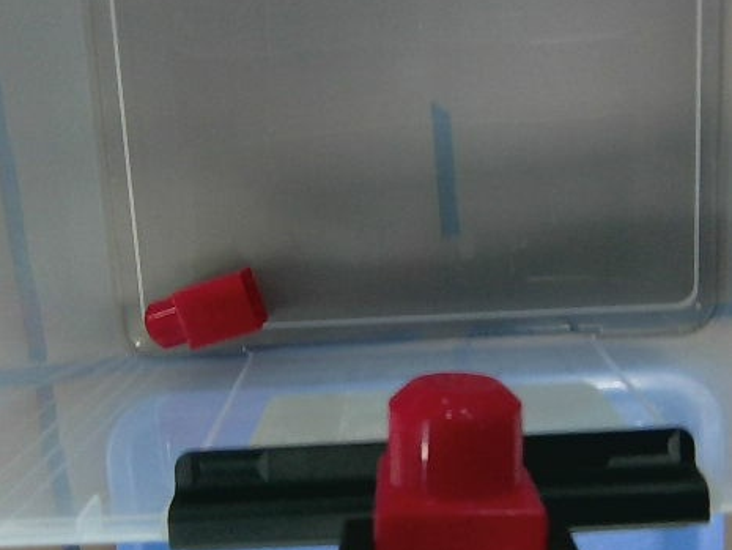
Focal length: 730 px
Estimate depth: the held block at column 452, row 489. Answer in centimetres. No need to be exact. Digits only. 14
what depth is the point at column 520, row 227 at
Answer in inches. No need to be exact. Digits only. 16
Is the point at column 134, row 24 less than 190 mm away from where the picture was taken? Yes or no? No
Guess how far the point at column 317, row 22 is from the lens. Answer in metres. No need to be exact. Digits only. 0.39
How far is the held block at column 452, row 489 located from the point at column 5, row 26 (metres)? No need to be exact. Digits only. 0.37
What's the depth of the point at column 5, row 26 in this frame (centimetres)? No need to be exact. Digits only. 39
